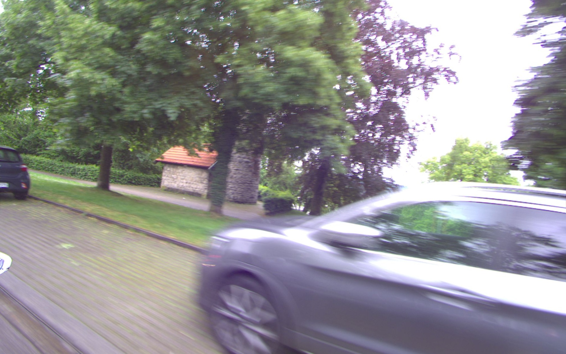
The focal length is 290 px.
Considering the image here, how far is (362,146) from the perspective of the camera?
1632cm

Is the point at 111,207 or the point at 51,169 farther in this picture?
the point at 51,169

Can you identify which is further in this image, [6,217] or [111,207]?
[111,207]

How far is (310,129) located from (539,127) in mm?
5511

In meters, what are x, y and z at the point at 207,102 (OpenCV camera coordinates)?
(-2.11, -2.18, 8.03)

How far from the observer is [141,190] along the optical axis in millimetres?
23649

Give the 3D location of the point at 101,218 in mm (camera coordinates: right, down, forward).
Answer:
(-4386, 777, 6985)

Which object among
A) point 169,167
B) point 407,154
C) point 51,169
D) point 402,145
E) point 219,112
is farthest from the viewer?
point 51,169

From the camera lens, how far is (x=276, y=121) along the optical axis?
13440mm

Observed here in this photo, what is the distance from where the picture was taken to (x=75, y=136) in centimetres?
703

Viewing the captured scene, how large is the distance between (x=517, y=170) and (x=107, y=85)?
9.75 m

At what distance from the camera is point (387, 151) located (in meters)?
17.2

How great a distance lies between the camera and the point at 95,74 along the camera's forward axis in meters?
6.38

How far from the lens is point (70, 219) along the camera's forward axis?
6.80m

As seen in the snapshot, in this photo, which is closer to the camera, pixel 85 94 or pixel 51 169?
pixel 85 94

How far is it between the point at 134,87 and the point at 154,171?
2396 centimetres

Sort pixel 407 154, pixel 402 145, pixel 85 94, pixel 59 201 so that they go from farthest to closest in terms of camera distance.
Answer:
pixel 407 154, pixel 402 145, pixel 59 201, pixel 85 94

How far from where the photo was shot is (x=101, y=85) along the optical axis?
21.0 ft

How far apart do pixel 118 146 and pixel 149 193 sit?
1614cm

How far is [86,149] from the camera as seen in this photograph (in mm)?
7157

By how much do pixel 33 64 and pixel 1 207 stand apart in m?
5.57

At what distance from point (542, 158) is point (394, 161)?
1087cm

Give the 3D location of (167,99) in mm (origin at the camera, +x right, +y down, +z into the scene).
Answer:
(-3043, -2144, 7563)
